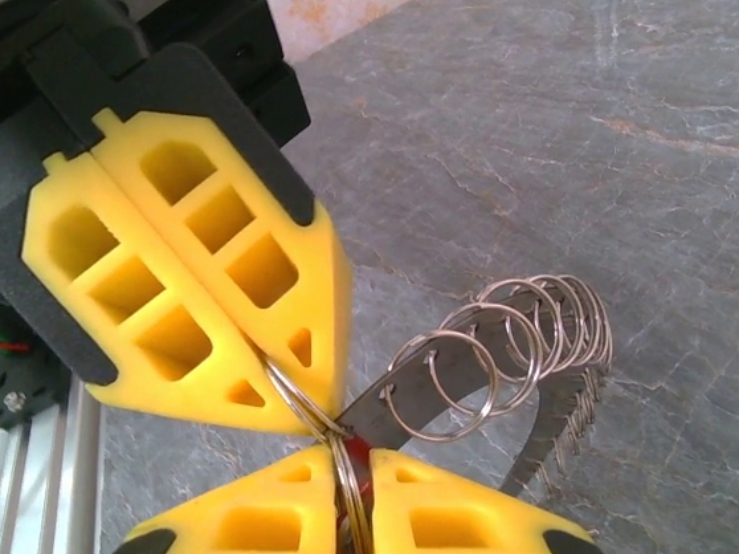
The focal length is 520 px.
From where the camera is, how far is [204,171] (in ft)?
0.310

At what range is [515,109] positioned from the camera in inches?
15.74

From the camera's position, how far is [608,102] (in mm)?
365

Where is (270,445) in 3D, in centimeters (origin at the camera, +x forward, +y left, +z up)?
(27.5, 5.3, -9.1)

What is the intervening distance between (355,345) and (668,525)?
0.170 metres

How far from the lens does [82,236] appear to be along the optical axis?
0.296 feet

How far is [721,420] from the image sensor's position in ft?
0.687

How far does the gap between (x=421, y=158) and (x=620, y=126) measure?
13.8 centimetres

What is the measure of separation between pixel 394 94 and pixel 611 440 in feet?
1.195

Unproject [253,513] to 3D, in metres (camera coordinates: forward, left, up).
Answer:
(0.071, 0.016, -0.033)

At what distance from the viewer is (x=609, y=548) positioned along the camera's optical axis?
194 millimetres

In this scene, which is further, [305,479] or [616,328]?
[616,328]

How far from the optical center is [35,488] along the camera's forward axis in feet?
1.040

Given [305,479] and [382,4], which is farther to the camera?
[382,4]

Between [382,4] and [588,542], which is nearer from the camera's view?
[588,542]

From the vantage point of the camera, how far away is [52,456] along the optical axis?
1.077 ft

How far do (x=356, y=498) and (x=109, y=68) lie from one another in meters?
0.084
